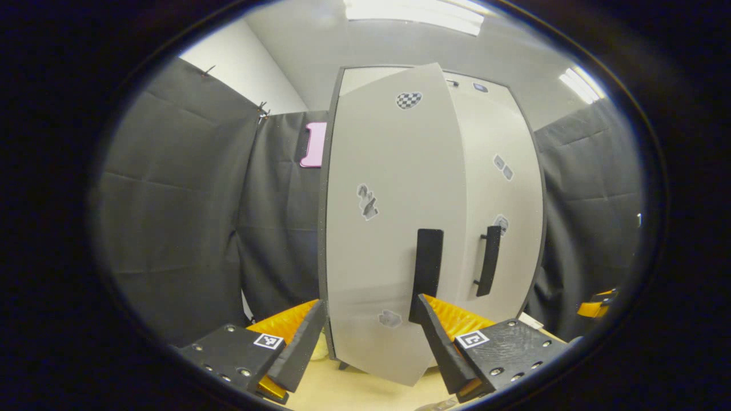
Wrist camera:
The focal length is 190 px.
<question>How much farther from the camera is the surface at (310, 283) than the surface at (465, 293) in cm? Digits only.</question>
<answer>57.2</answer>
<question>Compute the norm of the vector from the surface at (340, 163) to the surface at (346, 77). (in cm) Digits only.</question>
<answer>32.1</answer>
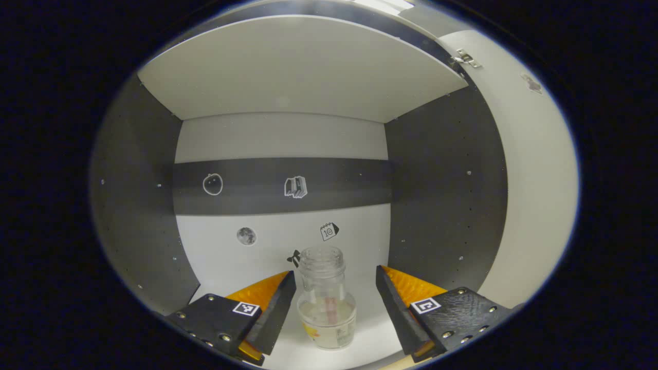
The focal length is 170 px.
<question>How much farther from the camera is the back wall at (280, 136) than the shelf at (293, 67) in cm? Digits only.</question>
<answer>13.3</answer>
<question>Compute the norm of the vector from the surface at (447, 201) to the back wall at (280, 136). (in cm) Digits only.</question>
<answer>34.9</answer>
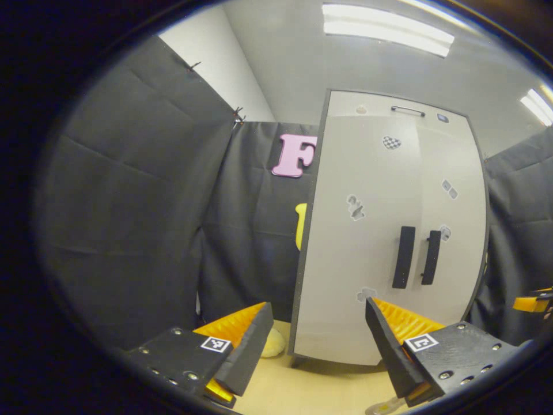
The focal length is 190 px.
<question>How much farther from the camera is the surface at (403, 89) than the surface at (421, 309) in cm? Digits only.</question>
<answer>120.3</answer>
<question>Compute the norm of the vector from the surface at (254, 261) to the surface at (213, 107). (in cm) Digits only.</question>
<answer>113.0</answer>
